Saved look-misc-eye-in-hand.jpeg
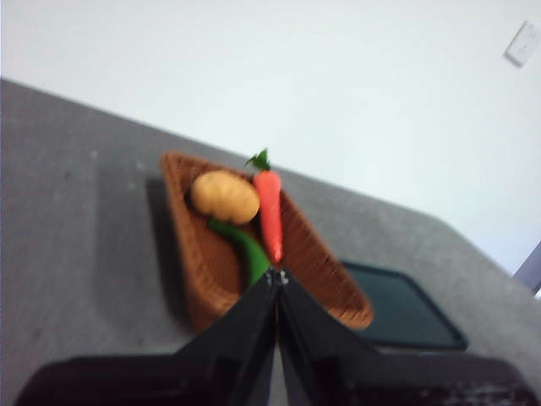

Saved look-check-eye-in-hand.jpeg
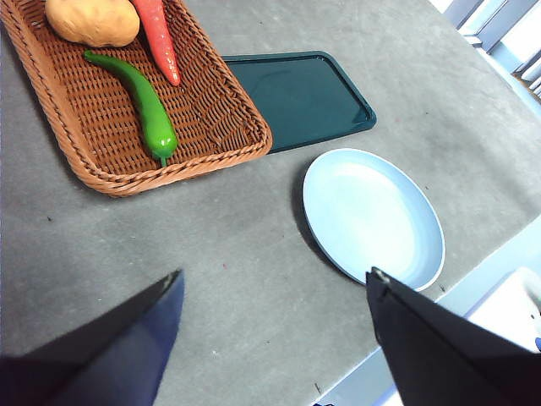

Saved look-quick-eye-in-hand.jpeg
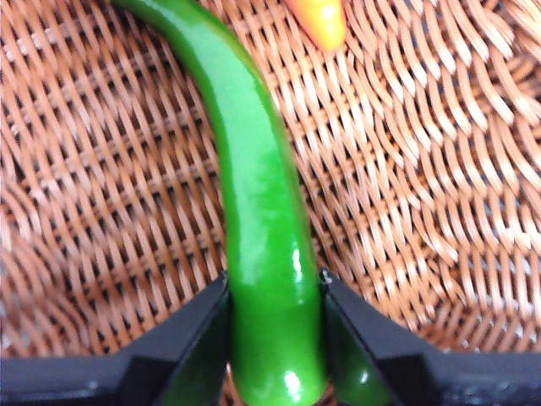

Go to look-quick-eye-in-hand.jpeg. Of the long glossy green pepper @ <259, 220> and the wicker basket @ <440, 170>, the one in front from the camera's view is the long glossy green pepper.
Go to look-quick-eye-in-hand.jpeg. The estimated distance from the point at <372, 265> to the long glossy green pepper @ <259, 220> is 63 mm.
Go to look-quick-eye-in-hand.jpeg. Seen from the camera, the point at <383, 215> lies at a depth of 154 mm.
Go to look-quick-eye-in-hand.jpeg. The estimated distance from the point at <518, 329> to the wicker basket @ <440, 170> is 63 mm.
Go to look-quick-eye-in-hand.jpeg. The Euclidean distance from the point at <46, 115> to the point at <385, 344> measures 137 mm.
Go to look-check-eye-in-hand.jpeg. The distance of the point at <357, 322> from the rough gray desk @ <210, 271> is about 163 mm.
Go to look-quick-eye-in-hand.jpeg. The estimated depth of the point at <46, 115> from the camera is 141 mm.
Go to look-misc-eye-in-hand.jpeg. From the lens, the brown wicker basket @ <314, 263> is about 458 mm away.
